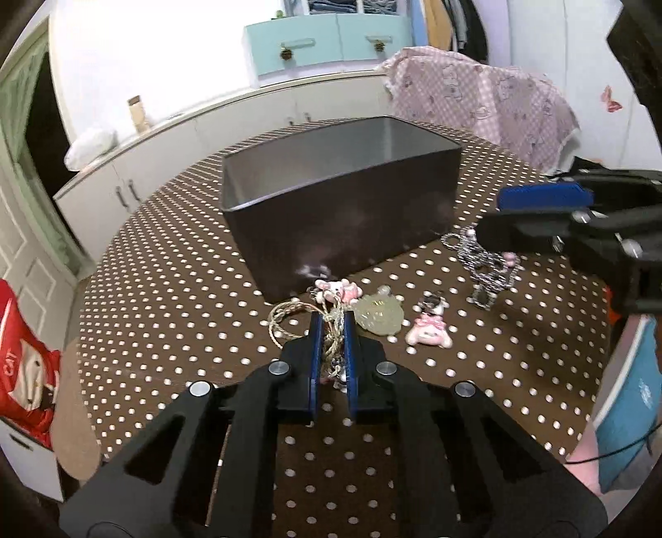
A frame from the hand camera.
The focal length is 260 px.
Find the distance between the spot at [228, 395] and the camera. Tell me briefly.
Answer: The depth is 2.6 inches.
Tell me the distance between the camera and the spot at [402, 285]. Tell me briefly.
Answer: The depth is 5.7 inches.
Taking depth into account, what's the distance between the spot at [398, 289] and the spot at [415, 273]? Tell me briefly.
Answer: About 0.7 inches.
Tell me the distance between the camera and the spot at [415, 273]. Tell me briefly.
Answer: Somewhere near 5.9 inches.
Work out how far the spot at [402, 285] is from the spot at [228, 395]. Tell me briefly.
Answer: 4.4 inches or so.
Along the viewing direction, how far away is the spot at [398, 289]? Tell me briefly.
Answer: The spot at [398, 289] sits about 5.6 inches away.
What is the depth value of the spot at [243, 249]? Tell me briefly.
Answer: Approximately 4.6 inches.
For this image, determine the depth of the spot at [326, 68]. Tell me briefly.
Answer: The camera is 33.6 inches from the spot at [326, 68].
